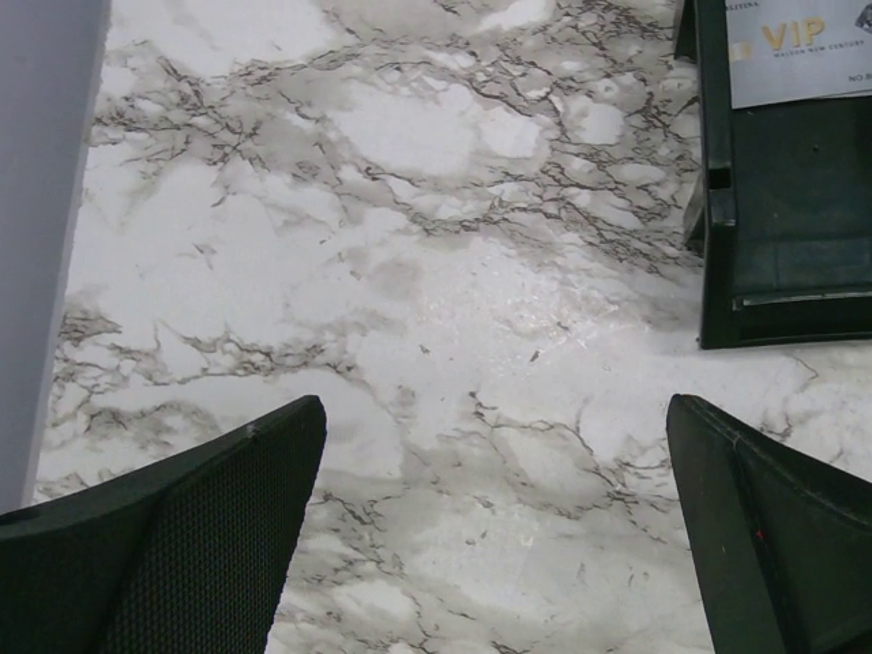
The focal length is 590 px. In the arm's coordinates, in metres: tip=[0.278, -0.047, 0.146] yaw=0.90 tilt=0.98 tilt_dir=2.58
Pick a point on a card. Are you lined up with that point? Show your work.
Card: at (814, 48)
Going straight down, the gripper lands at: (554, 398)
Error right in the picture ≈ 0.122 m
Error up in the picture ≈ 0.158 m
Picture right, in the arm's axes = (cos(yaw), sin(yaw)) = (cos(0.90), sin(0.90)) = (0.622, 0.783)
Picture up, in the arm's axes = (-sin(yaw), cos(yaw)) = (-0.783, 0.622)
Move = error right × picture right + error up × picture up = 0.122 × (0.622, 0.783) + 0.158 × (-0.783, 0.622) = (-0.048, 0.194) m
Target = tip + move = (0.278, -0.047) + (-0.048, 0.194) = (0.230, 0.147) m
Distance to move = √((-0.048)² + 0.194²) = 0.200 m
Lined up (within 0.02 m)? 0.200 ≥ 0.02, so no
